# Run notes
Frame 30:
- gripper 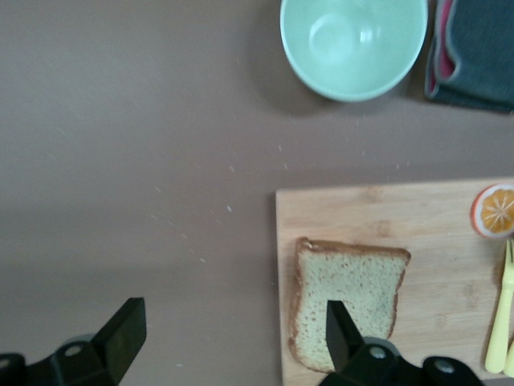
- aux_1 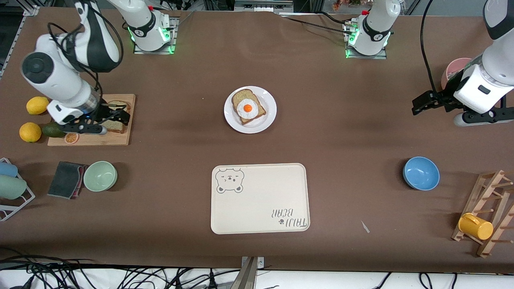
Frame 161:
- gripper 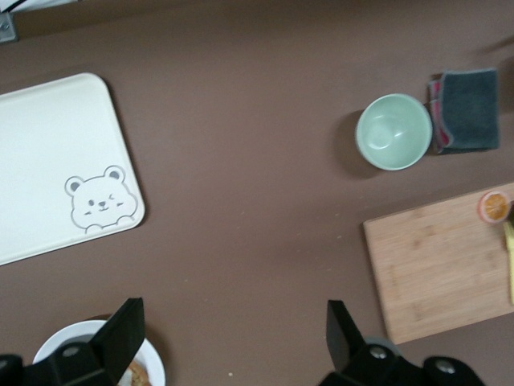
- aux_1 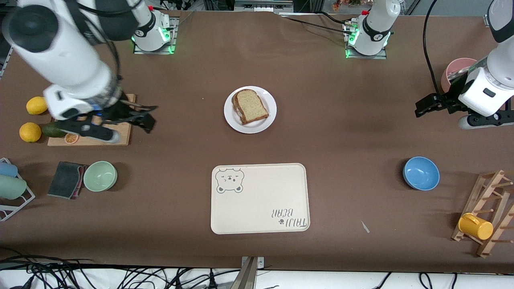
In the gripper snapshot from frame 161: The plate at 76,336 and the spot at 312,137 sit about 53.3 cm from each other.
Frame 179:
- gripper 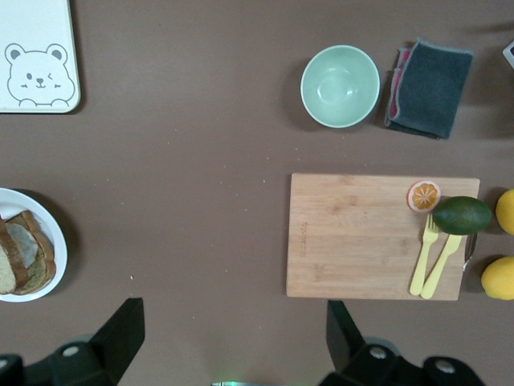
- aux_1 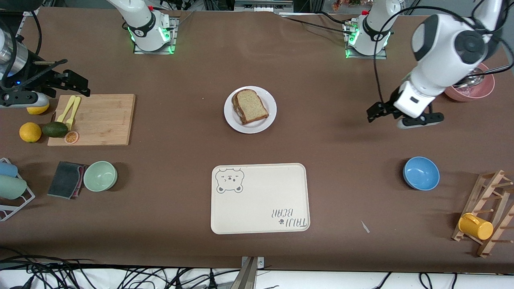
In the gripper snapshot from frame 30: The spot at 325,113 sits 31.1 cm from the camera.
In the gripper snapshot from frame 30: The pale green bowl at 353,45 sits 28.7 cm from the camera.
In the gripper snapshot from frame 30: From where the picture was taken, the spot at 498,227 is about 32.5 cm away.
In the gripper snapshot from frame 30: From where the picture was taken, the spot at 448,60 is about 28.1 cm away.
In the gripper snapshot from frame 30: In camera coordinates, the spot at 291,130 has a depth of 31.2 cm.
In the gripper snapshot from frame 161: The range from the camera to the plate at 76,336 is 52.9 cm.
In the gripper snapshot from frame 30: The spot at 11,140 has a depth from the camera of 29.7 cm.
